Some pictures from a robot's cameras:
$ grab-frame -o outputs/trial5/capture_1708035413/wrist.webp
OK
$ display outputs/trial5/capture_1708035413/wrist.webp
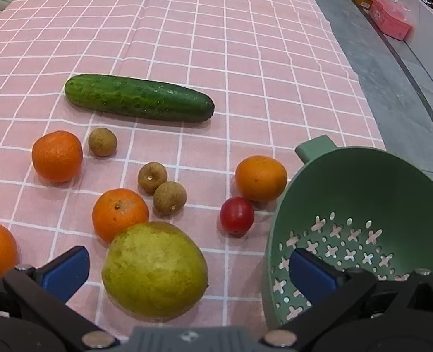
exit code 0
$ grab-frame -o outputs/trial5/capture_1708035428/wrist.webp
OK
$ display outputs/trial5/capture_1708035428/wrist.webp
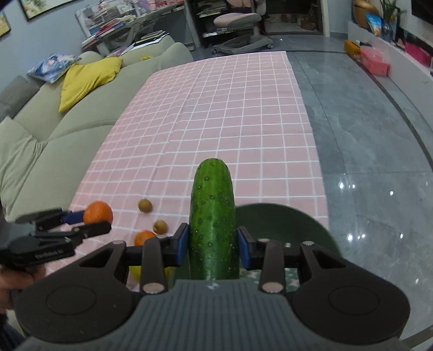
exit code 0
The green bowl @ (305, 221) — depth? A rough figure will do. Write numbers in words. twenty-three centimetres
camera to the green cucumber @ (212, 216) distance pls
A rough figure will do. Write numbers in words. thirteen centimetres
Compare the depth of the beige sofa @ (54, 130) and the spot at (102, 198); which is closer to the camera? the spot at (102, 198)
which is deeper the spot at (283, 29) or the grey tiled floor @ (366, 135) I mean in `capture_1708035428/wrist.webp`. the spot at (283, 29)
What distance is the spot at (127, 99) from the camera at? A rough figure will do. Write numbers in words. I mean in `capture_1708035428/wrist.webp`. seventy-nine centimetres
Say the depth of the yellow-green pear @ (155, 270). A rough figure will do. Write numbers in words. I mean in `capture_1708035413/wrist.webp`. seventeen centimetres
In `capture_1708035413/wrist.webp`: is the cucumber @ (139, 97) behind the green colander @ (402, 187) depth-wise yes
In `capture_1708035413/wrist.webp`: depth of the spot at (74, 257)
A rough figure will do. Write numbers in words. eleven centimetres
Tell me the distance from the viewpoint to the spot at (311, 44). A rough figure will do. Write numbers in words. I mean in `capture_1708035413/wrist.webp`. forty-six centimetres
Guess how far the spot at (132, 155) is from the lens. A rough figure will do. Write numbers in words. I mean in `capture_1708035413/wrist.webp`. twenty-eight centimetres
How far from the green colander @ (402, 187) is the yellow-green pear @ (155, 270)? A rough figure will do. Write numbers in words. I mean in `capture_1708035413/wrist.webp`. twenty-two centimetres
